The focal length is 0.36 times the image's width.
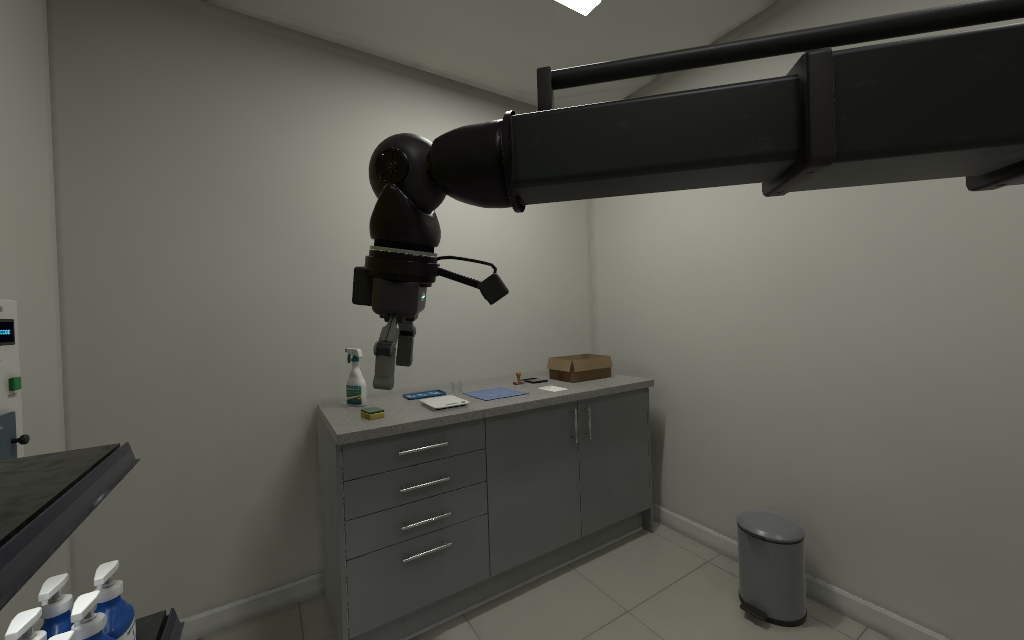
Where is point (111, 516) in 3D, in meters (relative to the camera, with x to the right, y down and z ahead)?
(-1.547, 0.759, 1.518)

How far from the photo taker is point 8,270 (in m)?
1.17

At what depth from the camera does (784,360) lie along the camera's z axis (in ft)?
5.97

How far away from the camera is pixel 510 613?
1726mm

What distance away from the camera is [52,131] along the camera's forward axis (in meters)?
1.45

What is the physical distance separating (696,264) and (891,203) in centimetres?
81.2

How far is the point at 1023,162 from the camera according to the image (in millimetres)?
275

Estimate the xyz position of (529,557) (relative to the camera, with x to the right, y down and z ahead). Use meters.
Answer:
(0.082, 1.117, 1.849)

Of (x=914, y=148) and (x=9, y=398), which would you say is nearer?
(x=914, y=148)

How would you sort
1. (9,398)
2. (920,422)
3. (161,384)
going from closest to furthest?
(9,398)
(920,422)
(161,384)

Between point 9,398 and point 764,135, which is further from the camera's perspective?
point 9,398

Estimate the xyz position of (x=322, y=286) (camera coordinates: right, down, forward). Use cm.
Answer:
(-92.6, -16.4, 192.1)

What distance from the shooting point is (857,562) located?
1618mm

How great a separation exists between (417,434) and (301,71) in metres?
1.79

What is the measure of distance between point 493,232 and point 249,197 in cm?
125.8

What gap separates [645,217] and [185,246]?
236.6 cm

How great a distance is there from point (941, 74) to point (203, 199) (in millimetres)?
2169

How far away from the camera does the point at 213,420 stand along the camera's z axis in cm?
168.9

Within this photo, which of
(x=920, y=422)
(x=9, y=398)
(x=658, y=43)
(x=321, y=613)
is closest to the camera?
(x=9, y=398)

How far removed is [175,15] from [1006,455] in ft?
11.43

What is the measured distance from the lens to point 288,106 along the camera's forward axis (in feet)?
6.08

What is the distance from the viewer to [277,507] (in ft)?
5.94

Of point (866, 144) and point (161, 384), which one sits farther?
point (161, 384)
